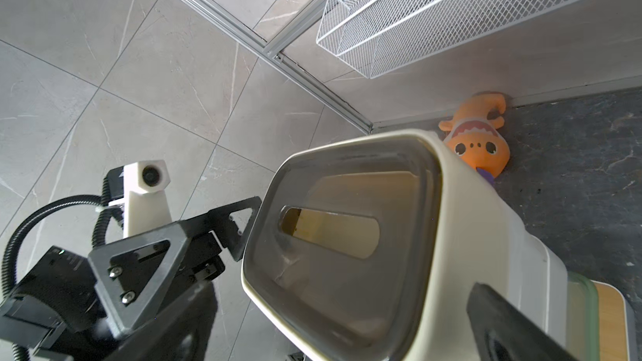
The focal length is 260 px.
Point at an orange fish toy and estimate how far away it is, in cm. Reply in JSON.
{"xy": [474, 139], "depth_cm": 50.1}
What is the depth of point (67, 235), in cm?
50.5
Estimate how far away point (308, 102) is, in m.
0.843
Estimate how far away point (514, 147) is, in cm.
53.5
